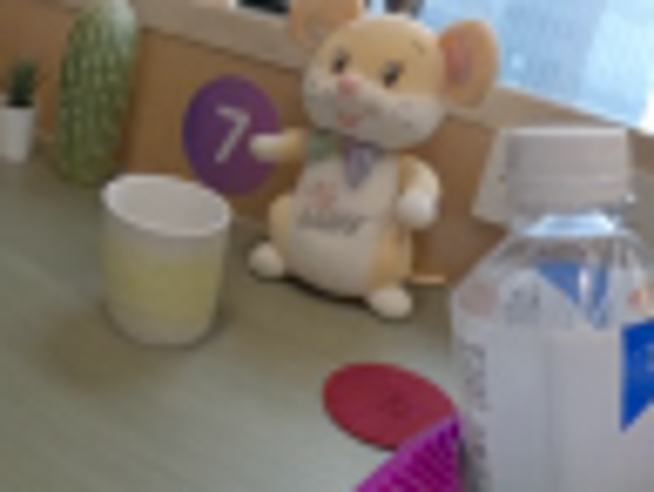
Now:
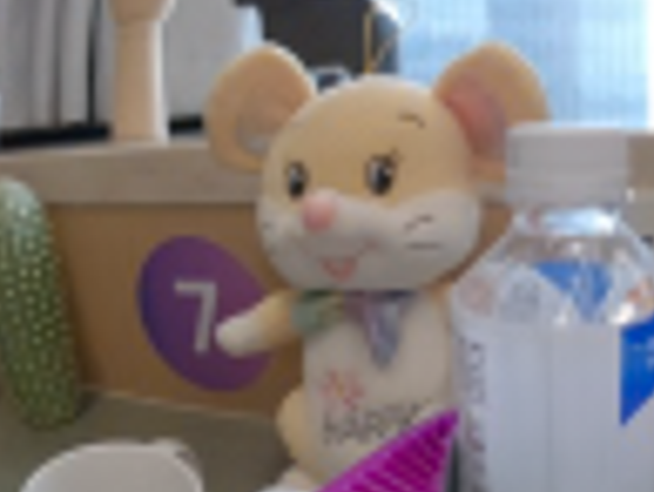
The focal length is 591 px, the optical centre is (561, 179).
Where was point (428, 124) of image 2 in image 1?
[427, 54]
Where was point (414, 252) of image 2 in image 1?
[394, 124]
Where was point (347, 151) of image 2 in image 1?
[375, 54]
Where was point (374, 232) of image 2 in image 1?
[376, 105]
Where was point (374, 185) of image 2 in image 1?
[384, 78]
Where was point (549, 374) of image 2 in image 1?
moved
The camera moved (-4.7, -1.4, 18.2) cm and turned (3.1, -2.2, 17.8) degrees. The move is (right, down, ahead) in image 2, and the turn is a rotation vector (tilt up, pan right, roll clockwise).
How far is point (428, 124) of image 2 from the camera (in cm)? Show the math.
In image 1: (427, 54)
Lens distortion: small
Corrected for the turn = (427, 54) rotated by (-3.1, 2.2, -17.8) degrees = (425, 130)
Shift in y = 130 - 124 = 6 px, too small to triangulate
Depth ≈ 28.2 cm
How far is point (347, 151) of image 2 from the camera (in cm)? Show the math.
In image 1: (375, 54)
Lens distortion: too large to triangulate
Depth ≈ 26.7 cm
